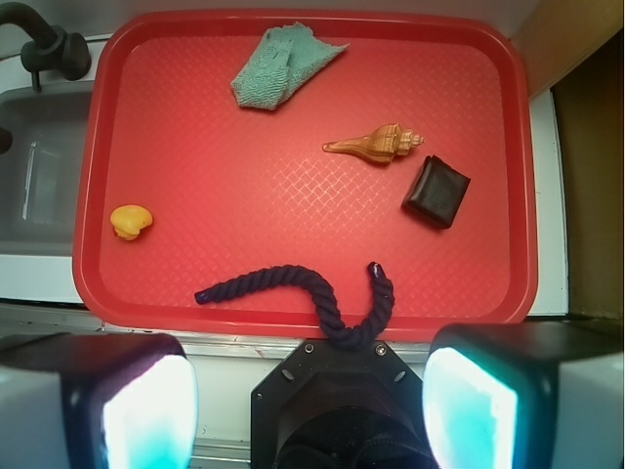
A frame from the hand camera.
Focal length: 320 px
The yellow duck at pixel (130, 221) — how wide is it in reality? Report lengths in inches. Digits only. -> 1.3
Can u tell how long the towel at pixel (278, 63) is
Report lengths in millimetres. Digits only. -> 101
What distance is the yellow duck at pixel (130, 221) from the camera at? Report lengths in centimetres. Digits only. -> 28.3
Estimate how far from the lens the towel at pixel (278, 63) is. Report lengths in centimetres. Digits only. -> 30.2
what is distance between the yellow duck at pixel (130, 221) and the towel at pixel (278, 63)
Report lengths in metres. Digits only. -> 0.201
